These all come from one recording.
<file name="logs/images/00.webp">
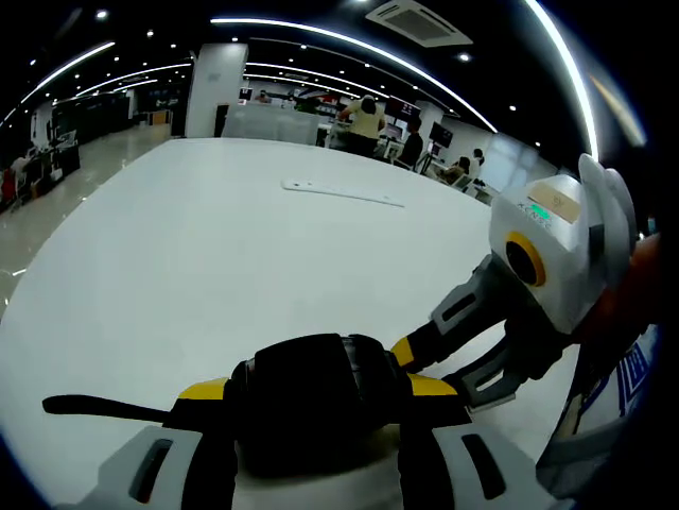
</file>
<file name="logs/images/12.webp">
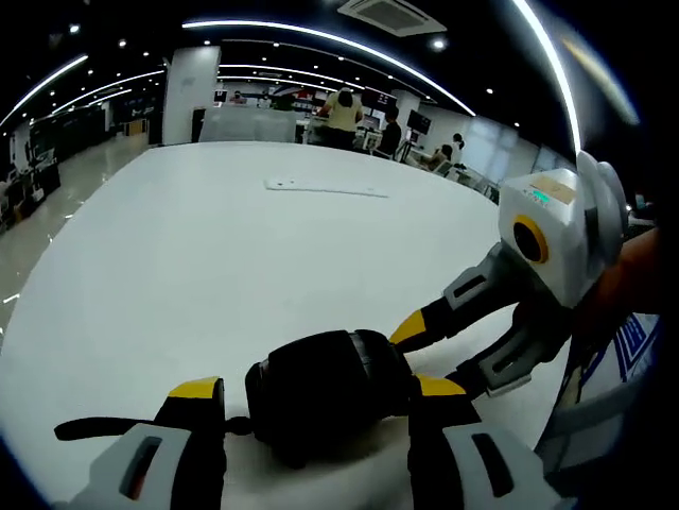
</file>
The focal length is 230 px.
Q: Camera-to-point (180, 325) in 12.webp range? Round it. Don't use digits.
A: sixteen centimetres
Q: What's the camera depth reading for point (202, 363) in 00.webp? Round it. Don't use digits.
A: fourteen centimetres
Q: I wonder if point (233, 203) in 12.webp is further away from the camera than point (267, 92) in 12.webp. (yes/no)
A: no
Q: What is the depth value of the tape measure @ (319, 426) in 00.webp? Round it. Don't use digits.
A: seven centimetres
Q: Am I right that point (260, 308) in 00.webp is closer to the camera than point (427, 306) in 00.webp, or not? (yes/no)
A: yes
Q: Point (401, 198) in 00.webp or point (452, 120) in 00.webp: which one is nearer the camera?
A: point (401, 198) in 00.webp
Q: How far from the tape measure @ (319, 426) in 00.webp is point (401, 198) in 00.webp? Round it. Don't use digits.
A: fifty-four centimetres
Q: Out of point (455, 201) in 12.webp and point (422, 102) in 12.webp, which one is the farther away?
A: point (422, 102) in 12.webp
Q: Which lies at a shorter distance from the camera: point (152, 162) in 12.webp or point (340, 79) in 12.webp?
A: point (152, 162) in 12.webp
